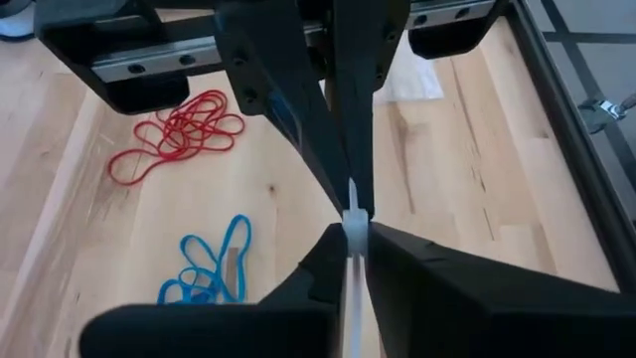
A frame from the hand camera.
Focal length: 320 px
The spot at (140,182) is 0 centimetres above the table.
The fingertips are 19 centimetres off the table.
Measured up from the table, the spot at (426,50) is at 17 centimetres.
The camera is 30 centimetres above the table.
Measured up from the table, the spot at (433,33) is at 18 centimetres.
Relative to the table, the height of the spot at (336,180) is 20 centimetres.
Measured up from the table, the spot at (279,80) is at 21 centimetres.
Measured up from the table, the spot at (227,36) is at 22 centimetres.
